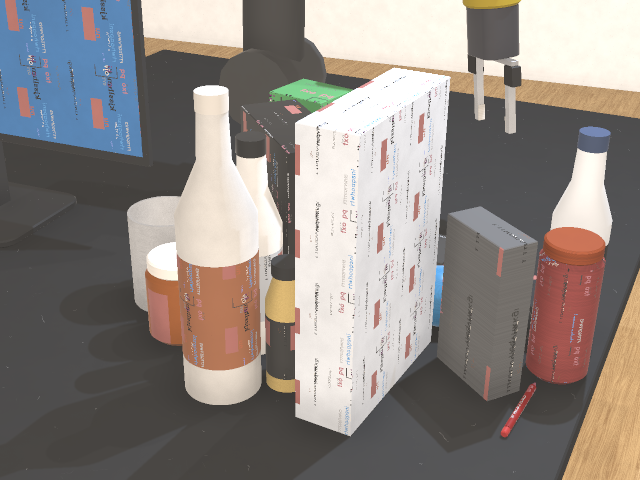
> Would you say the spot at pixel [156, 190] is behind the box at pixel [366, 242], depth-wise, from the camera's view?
Yes.
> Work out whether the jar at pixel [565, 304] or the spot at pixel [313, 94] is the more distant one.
The spot at pixel [313, 94].
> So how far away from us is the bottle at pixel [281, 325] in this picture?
Approximately 885 millimeters.
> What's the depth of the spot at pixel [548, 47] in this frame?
Approximately 4110 millimeters.
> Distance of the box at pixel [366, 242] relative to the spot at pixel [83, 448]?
Approximately 316 millimeters.
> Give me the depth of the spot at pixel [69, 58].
Approximately 1121 millimeters.
